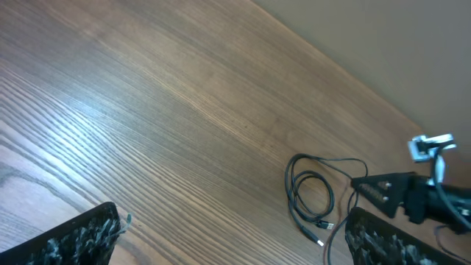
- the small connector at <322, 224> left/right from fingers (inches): 6.5 right
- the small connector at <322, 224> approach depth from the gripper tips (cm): 25.8
